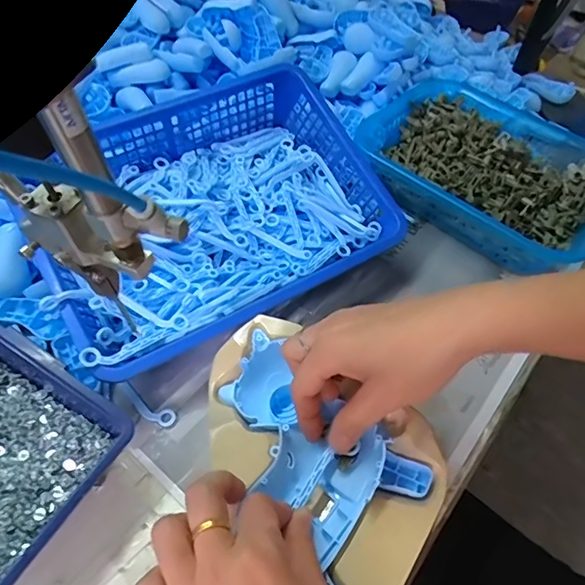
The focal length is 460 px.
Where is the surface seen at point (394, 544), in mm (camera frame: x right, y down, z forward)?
(63, 155, 282)

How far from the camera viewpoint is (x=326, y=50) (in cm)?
58.7

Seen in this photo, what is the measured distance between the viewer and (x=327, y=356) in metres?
0.274

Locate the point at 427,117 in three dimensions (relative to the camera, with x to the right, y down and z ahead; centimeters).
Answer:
(15.4, -20.0, 52.5)

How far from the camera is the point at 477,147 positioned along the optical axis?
0.519 m

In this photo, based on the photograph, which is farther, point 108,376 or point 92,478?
point 108,376

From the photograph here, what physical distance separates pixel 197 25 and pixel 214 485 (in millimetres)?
535

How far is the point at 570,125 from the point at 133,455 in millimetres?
631

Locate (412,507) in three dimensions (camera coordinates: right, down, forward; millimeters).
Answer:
(78, 138, 297)

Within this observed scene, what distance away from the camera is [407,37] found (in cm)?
52.6

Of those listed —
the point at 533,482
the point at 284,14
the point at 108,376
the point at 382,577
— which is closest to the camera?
the point at 382,577

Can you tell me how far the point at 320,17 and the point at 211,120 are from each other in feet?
0.895

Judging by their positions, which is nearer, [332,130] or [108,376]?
[108,376]

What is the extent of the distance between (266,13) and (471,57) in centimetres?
29.9

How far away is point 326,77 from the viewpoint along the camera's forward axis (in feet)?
1.837

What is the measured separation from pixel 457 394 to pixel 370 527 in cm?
13.6

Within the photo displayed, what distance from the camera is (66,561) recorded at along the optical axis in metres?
0.301

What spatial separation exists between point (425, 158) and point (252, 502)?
42.0 cm

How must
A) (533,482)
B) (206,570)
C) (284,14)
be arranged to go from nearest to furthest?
(206,570) < (284,14) < (533,482)

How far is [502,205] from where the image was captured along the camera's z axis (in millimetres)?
474

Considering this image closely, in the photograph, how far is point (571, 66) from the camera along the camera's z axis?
710mm

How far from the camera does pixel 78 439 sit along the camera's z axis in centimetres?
31.8

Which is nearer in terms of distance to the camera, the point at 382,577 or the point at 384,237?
the point at 382,577
